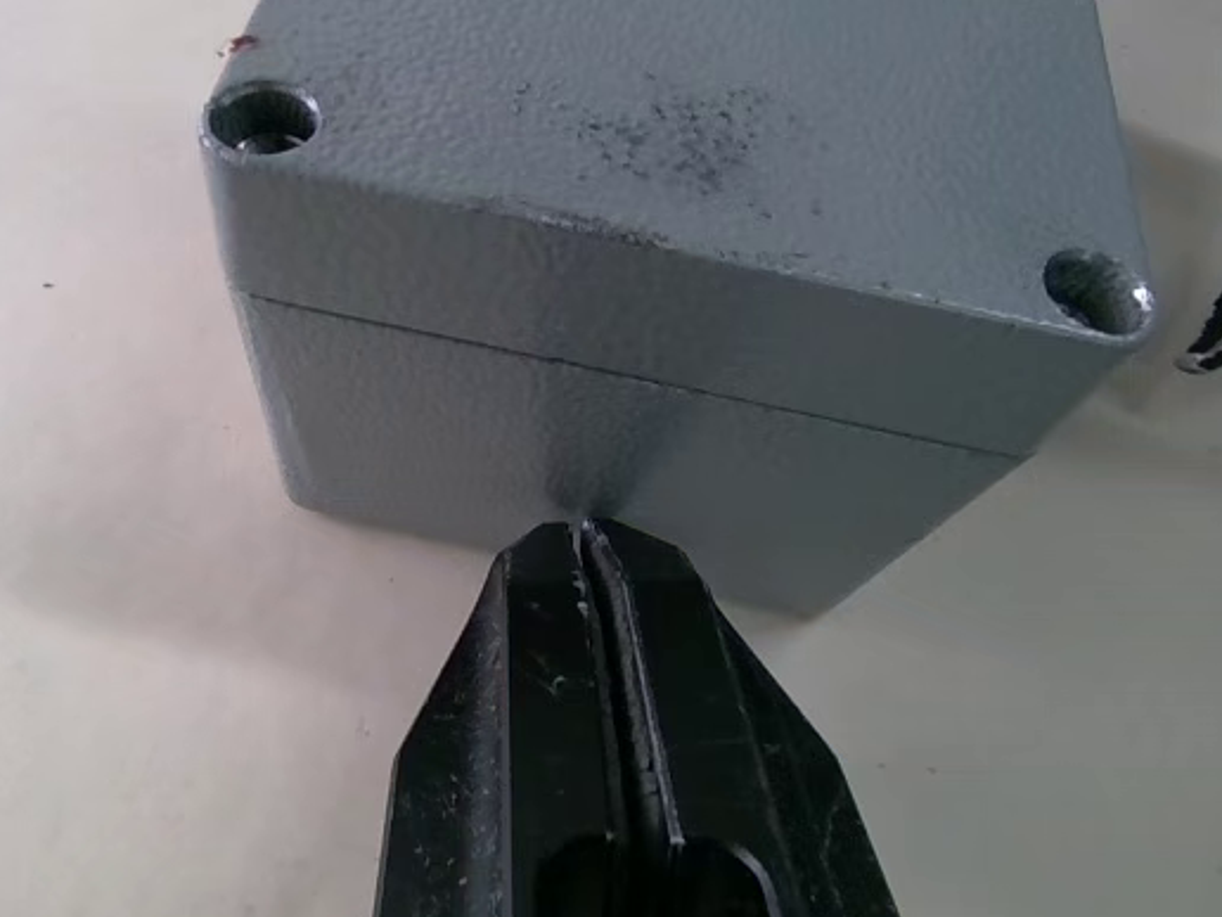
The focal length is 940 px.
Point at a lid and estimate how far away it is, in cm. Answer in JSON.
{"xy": [680, 126], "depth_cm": 6.9}
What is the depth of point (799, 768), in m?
0.064
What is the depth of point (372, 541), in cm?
11.2
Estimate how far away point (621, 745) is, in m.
0.067
